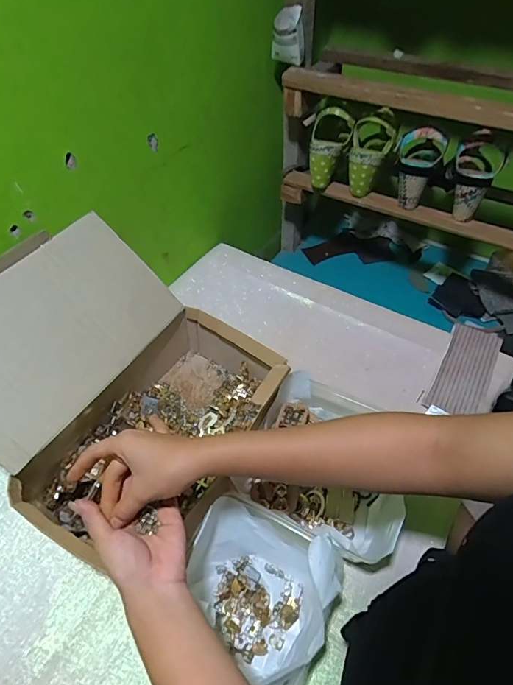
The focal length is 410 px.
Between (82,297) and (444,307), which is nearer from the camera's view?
(82,297)

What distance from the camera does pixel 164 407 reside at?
639 millimetres

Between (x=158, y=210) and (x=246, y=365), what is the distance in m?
0.328

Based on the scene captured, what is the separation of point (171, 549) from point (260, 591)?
176 mm

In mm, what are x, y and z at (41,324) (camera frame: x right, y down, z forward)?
(-276, -23, 534)

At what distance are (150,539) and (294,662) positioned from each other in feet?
0.577

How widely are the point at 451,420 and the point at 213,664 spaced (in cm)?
26.6

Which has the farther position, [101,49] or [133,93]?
[133,93]

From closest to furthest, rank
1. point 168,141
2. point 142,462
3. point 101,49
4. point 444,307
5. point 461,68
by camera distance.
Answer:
point 142,462, point 101,49, point 168,141, point 461,68, point 444,307

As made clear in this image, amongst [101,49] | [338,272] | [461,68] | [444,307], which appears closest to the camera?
[101,49]

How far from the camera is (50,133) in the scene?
1.677 feet

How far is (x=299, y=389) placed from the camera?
0.615 meters

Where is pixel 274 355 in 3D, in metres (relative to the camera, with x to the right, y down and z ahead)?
(0.026, 0.018, 0.584)

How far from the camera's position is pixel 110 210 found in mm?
653

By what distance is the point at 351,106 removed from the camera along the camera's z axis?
770 mm

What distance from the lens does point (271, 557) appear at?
502mm

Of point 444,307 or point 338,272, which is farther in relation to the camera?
point 338,272

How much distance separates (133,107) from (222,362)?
40.9 cm

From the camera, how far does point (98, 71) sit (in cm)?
54.6

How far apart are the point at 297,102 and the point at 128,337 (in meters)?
0.553

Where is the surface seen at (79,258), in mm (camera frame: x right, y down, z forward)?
(-245, -115, 574)

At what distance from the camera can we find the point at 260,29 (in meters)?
0.757

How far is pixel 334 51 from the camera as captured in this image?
83.4 cm
